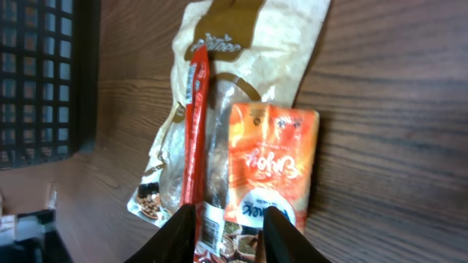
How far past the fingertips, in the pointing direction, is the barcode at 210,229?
About 57 millimeters
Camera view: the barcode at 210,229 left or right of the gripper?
Left
